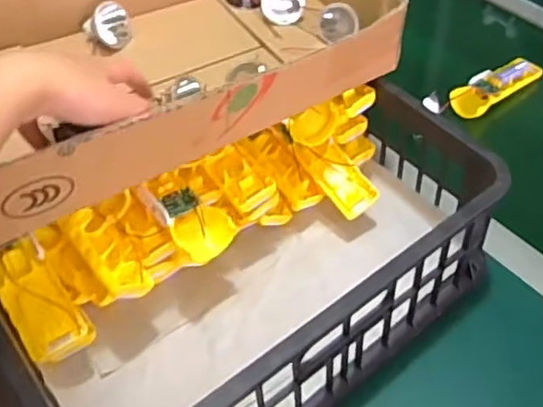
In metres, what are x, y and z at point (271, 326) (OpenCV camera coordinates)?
(0.004, 0.110, 0.586)

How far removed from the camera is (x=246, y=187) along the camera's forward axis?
0.593 metres

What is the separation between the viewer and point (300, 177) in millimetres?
663

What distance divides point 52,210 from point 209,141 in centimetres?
12.8

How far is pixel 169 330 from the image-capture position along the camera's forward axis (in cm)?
59.7

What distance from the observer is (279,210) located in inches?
26.06

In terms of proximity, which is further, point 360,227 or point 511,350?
point 360,227

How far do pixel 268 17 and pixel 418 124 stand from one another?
0.647 feet

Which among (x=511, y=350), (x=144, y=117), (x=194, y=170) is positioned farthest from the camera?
(x=194, y=170)

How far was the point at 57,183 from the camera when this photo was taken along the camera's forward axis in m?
0.475

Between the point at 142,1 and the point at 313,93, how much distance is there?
0.687 ft

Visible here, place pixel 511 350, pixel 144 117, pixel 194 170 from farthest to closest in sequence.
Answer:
pixel 194 170
pixel 511 350
pixel 144 117

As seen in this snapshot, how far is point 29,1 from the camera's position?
59.5cm

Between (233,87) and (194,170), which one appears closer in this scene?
(233,87)

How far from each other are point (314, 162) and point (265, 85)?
13.9 centimetres

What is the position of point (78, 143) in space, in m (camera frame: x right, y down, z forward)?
(-0.128, -0.044, 0.453)

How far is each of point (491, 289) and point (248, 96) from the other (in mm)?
302

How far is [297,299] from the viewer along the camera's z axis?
60.3 centimetres

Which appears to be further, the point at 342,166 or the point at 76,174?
the point at 342,166

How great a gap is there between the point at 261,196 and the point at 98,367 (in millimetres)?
197

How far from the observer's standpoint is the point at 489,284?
1.950 feet

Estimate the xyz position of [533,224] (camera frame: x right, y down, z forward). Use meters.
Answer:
(0.334, 0.027, 0.749)

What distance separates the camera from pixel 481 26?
1185 millimetres
